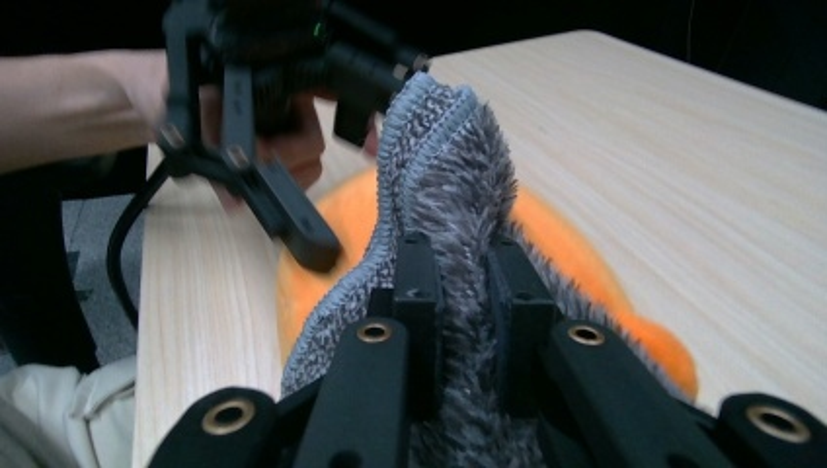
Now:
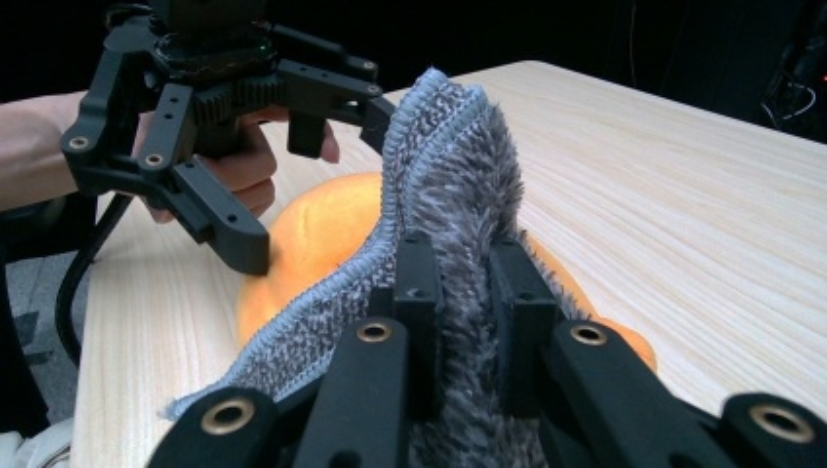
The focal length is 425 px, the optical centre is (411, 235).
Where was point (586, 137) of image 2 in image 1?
[647, 117]
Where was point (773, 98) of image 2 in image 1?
out of view
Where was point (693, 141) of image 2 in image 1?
[766, 129]
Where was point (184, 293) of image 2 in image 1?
[235, 251]
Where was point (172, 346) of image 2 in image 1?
[225, 303]
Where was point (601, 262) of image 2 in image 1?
[661, 253]
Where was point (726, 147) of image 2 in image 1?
[804, 137]
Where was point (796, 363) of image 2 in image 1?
out of view
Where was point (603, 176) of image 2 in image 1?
[665, 161]
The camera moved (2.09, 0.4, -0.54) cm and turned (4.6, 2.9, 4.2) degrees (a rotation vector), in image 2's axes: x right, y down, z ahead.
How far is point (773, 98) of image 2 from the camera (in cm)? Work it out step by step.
In image 1: out of view, so can't triangulate
Depth by eye ≈ 133.8 cm
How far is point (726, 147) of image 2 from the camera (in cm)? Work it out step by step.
In image 1: (804, 137)
Lens distortion: small
Without the rotation = (804, 137) rotated by (-4.6, -2.9, -4.2) degrees = (753, 150)
Parallax in x = 753 − 726 = 27 px
Pixels from centre = 753 − 411 = 342 px
Depth = (focal length × move right − pixels from centre × move ahead) ÷ parallax = (425 × 2.09 − 342 × (-0.54)) ÷ 27 = (888.25 − (-184.68)) ÷ 27 = 1072.93 ÷ 27 = 39.7 cm
